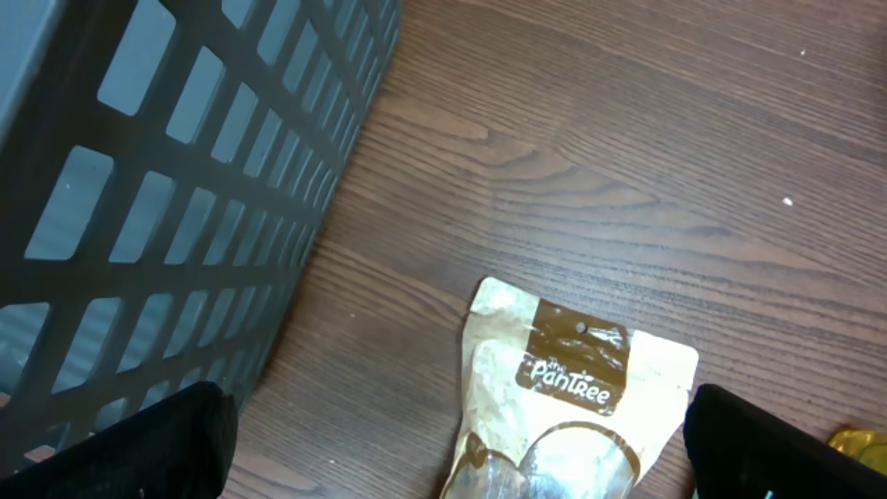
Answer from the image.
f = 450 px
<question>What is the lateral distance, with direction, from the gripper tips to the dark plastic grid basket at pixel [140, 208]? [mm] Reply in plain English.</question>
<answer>The left/right gap between the gripper fingers and the dark plastic grid basket at pixel [140, 208] measures 86 millimeters left.</answer>
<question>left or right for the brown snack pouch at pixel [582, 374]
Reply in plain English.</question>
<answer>Horizontally, the brown snack pouch at pixel [582, 374] is offset from the gripper to the right.</answer>
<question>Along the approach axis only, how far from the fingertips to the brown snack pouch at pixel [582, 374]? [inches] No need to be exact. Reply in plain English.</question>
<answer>Ignoring sideways offset, the brown snack pouch at pixel [582, 374] is ahead of the fingertips along the gripper's axis by 6 inches.</answer>
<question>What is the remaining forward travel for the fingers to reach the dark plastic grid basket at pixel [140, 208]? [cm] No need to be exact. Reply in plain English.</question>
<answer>Along the gripper's pointing direction, the dark plastic grid basket at pixel [140, 208] lies ahead of the fingertips by 5 centimeters.</answer>
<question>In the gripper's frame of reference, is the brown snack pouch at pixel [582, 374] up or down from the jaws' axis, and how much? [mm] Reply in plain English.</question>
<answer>The up/down offset of the brown snack pouch at pixel [582, 374] from the tool axis, in gripper coordinates, is 134 millimeters down.</answer>
